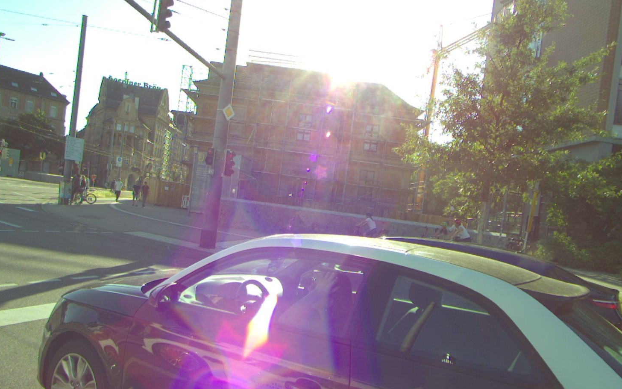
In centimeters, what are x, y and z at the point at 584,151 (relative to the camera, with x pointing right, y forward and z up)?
(1776, 2832, 262)

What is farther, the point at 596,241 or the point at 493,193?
the point at 596,241

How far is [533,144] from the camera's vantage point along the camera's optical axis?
9013 mm

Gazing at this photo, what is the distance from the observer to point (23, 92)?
7850 cm

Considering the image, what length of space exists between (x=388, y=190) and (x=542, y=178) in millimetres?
30121

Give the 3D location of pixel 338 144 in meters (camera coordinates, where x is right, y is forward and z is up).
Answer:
(2.46, 38.52, 4.36)

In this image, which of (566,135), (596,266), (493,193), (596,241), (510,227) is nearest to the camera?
(566,135)

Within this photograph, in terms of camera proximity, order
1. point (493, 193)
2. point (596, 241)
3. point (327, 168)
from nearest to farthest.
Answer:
point (493, 193), point (596, 241), point (327, 168)

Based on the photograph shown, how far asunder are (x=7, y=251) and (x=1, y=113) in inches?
3410

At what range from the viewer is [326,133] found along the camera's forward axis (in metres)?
37.0

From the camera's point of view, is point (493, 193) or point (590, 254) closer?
point (493, 193)

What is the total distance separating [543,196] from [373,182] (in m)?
13.3

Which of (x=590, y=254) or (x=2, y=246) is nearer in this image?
(x=2, y=246)

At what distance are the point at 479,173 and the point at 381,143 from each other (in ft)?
98.3

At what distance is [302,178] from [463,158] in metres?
27.9

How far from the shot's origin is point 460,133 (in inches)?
372

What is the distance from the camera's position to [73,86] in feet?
77.4

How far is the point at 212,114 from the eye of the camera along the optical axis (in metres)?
38.2

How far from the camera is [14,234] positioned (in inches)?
426

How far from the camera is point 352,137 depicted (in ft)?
123

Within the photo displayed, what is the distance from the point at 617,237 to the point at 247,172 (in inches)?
930

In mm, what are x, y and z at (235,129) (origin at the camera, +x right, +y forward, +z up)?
(-6892, 38275, 5640)

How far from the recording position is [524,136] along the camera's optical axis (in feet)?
29.7
